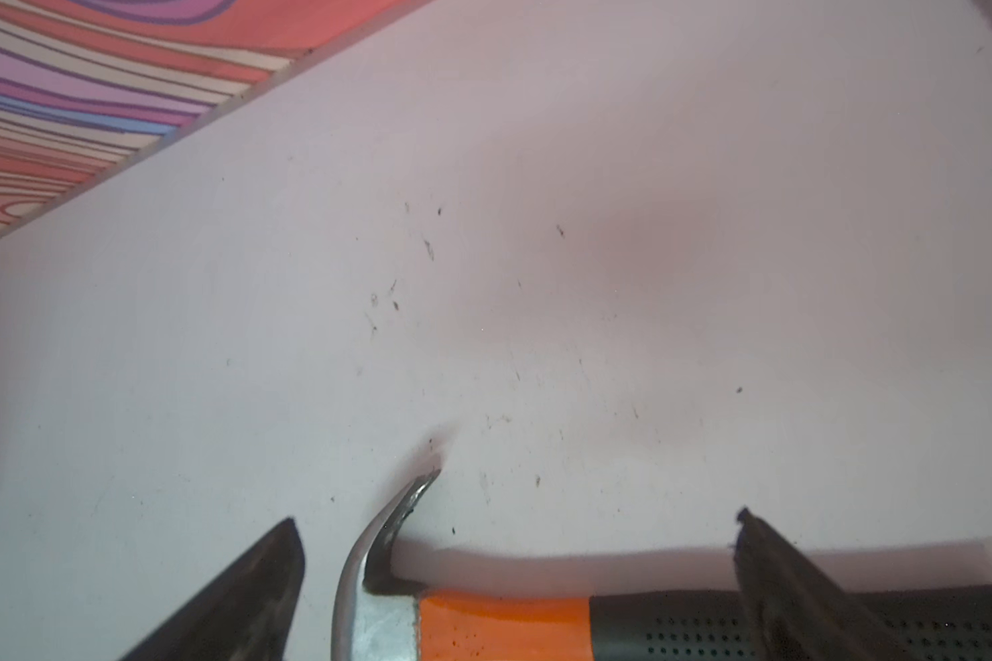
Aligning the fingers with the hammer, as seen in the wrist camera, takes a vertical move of 0.06 m down.
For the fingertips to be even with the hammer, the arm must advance 0.02 m.
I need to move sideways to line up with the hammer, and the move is 0.14 m to the right.
